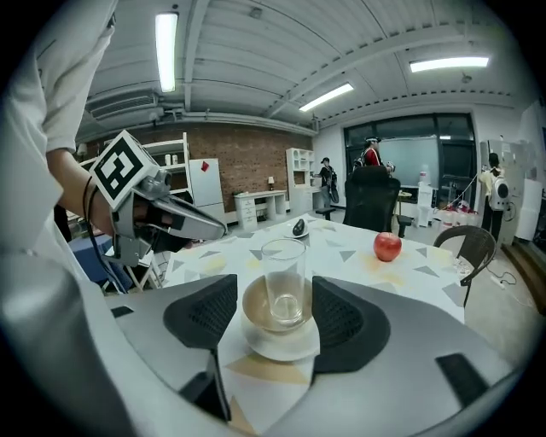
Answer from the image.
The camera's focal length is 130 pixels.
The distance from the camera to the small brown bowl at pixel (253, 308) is 18 cm.
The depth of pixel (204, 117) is 215 cm.
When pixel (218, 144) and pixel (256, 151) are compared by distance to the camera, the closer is pixel (218, 144).
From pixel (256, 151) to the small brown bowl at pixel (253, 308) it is 358 cm.
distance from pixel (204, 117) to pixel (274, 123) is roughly 171 cm
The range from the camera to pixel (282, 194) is 322 cm.
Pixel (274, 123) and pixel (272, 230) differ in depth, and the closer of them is pixel (272, 230).
